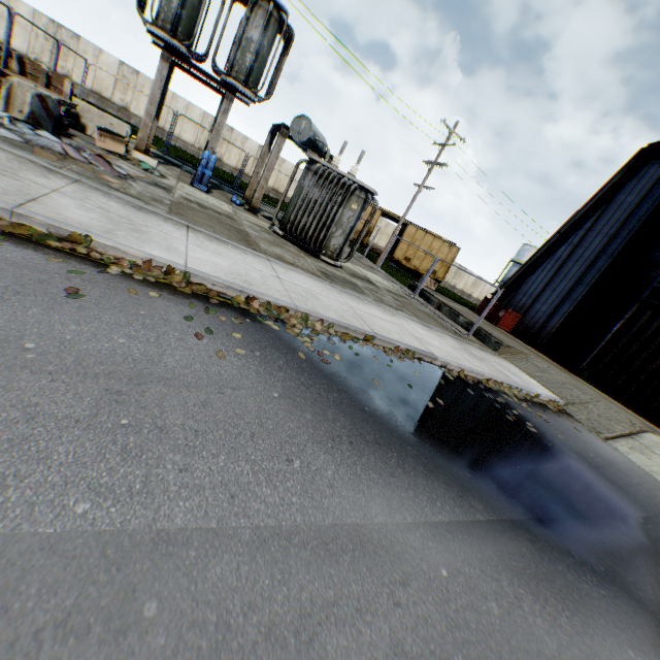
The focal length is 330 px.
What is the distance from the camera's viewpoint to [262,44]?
1136 centimetres

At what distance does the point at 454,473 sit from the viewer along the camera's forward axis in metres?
3.90

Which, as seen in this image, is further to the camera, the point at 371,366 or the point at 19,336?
the point at 371,366

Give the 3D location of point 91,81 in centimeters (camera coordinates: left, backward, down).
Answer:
(1750, -2419, -1818)

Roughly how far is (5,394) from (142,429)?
0.82 meters

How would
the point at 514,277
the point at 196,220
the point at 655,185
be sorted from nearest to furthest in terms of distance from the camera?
the point at 196,220 → the point at 655,185 → the point at 514,277

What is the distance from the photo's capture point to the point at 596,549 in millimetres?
3984

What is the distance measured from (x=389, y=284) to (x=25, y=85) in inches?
532

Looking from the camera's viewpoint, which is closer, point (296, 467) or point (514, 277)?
point (296, 467)

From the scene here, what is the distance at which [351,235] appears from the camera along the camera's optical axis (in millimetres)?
11438

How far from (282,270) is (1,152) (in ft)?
16.6

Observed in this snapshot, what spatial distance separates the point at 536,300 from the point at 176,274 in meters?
19.9

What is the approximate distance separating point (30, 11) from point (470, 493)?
35932 millimetres

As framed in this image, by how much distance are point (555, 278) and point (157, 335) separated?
68.5ft

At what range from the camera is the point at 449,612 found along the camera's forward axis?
226 centimetres

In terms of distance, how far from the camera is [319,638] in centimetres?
175

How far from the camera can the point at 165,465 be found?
7.17 ft

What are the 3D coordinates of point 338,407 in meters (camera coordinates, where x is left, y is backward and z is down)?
(-0.10, -3.92, 0.93)

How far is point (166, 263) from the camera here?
4711mm

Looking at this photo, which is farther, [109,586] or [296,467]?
[296,467]

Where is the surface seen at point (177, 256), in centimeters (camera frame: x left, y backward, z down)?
(237, -514, -115)

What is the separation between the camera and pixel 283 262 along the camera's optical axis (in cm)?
854

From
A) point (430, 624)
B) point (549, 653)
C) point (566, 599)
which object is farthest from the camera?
point (566, 599)
